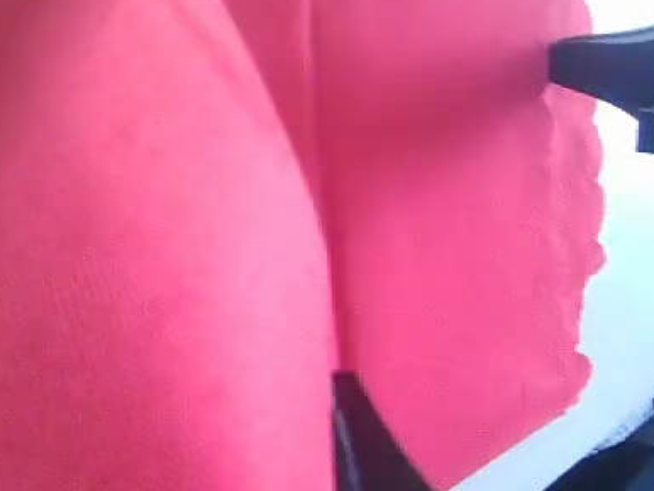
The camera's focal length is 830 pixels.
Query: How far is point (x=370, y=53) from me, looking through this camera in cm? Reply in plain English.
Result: Point (x=370, y=53) sits about 37.6cm away.
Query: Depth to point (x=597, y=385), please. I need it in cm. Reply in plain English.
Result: Roughly 55.1cm from the viewpoint.
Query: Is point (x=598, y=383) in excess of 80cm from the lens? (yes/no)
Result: No
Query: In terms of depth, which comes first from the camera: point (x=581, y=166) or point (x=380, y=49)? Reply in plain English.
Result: Point (x=380, y=49), it seems.
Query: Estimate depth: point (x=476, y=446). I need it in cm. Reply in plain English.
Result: Somewhere near 46.5cm.
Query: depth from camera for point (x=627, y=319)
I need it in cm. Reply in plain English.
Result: Close to 56.9cm.
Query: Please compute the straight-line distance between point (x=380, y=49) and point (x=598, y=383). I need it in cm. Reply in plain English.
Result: Close to 28.9cm.
